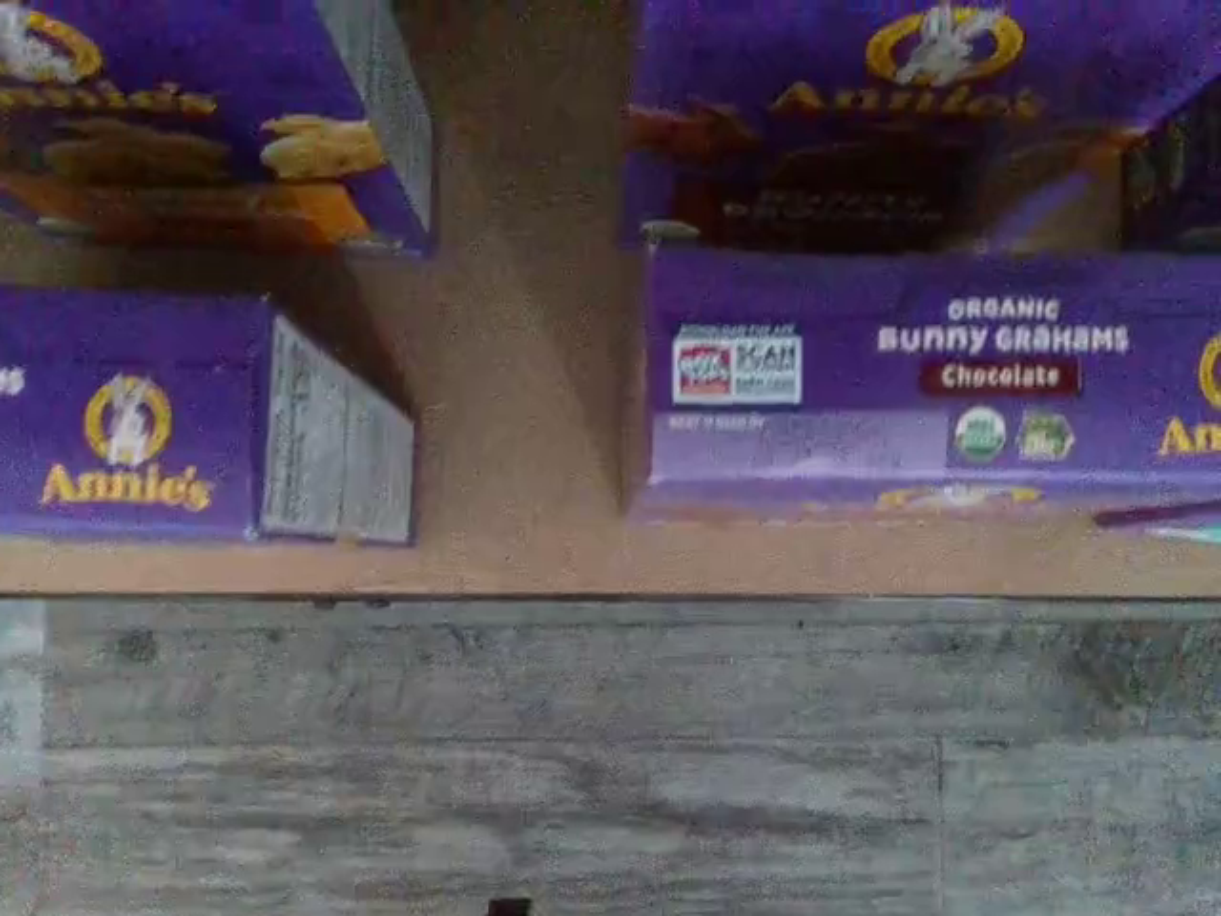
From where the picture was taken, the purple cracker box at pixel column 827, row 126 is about 11.9 in away.
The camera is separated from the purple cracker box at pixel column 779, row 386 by 8.6 in.
